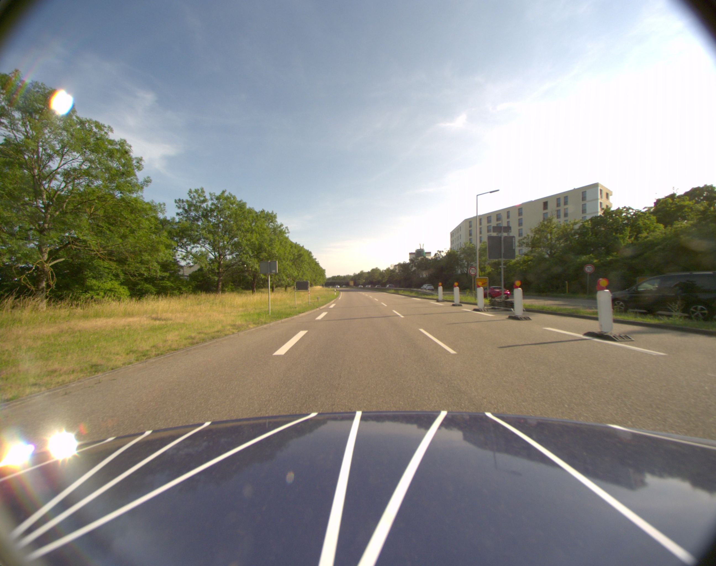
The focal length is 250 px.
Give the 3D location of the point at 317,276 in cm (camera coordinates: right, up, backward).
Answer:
(-1316, 303, -7943)

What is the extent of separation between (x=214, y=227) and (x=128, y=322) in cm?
1860

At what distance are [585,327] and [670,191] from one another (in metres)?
49.4

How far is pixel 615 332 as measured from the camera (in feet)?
24.8

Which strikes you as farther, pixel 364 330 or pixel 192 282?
pixel 192 282

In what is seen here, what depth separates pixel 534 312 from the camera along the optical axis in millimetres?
11663

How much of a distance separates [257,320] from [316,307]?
591 cm

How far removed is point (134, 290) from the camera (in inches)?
874

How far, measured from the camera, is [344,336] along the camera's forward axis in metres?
8.24

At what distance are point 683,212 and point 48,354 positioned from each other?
54632 mm

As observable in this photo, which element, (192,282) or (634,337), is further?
(192,282)

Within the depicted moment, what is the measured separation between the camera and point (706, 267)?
56.8ft

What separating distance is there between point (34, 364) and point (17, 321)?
5212mm

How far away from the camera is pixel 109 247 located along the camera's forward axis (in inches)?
564

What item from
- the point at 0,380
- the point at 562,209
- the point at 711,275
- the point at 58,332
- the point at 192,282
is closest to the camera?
the point at 0,380

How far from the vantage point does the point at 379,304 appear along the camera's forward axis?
764 inches

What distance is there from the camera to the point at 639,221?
87.8 feet

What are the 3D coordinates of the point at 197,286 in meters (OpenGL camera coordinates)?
(-24.12, -0.08, -37.57)

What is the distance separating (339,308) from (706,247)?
1011 inches

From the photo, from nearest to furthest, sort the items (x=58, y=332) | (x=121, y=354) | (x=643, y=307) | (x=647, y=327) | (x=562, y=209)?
(x=121, y=354) < (x=647, y=327) < (x=58, y=332) < (x=643, y=307) < (x=562, y=209)

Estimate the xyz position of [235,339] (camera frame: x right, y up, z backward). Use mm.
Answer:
(-3922, -1698, -7938)

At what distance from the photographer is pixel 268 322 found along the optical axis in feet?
35.0

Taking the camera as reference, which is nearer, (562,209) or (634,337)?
(634,337)
